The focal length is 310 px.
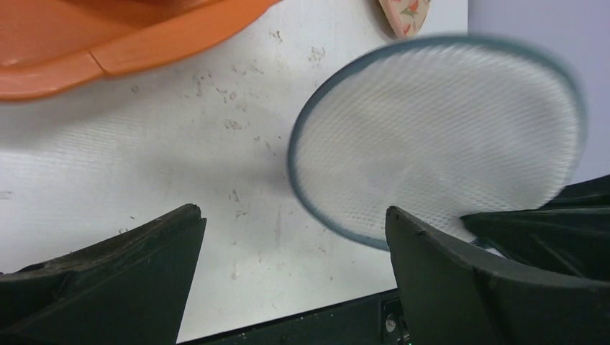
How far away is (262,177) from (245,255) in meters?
0.091

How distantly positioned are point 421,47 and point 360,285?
42.5 centimetres

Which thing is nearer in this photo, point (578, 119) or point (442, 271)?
point (442, 271)

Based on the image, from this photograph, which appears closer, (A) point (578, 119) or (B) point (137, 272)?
(B) point (137, 272)

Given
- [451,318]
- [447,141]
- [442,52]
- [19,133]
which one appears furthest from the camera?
[19,133]

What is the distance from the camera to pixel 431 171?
7.09 inches

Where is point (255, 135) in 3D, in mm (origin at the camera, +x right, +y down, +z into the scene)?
(-57, -48, 365)

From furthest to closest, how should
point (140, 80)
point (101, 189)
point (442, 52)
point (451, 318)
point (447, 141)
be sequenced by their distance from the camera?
point (140, 80) → point (101, 189) → point (447, 141) → point (442, 52) → point (451, 318)

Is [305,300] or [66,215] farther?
[305,300]

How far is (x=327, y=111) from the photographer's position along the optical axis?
0.510ft

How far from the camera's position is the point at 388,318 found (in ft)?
1.706

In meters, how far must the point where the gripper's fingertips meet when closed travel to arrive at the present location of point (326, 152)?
0.044

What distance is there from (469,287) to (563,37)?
0.881m

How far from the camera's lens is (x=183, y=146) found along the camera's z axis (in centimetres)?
31.1

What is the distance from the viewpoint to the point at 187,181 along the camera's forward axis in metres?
0.313

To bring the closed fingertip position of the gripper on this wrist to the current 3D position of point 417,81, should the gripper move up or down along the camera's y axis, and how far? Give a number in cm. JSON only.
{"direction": "up", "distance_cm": 5.8}

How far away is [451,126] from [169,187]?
0.253m

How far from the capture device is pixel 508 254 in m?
0.207

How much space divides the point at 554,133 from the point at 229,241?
29.5cm

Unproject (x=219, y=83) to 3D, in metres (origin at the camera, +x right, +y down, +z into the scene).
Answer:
(-0.091, -0.101, 0.337)

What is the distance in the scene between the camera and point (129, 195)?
0.278 m

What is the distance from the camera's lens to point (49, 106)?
0.242 meters

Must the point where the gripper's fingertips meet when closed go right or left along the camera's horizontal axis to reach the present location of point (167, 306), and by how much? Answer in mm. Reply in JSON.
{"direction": "left", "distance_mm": 44}

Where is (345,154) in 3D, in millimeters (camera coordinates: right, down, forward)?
(24, -12, 175)

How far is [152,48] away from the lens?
7.50 inches

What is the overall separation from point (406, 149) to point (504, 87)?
2.10 inches

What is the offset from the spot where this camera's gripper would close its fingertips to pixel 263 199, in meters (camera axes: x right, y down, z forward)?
(-0.042, 0.011, 0.222)
